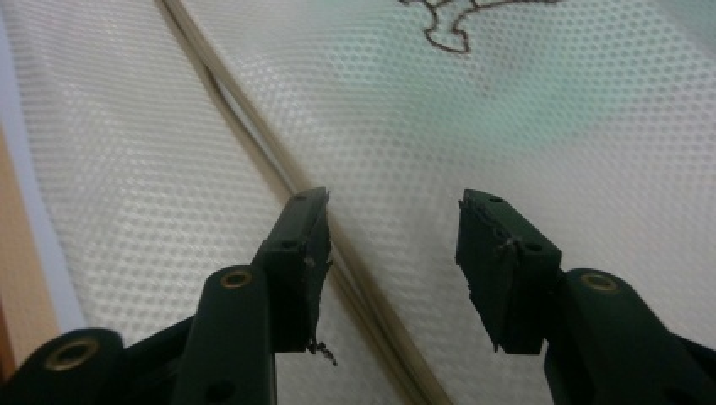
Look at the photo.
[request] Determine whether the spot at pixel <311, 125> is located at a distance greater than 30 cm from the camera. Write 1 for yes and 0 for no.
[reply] 0
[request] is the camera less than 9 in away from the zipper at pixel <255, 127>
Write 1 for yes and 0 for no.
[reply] 1
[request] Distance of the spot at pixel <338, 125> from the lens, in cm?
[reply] Approximately 14.3 cm
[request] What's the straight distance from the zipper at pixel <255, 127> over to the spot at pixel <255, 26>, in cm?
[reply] Approximately 5.6 cm
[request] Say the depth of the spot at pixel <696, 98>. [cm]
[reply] Approximately 14.1 cm
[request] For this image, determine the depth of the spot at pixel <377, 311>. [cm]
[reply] Approximately 12.6 cm
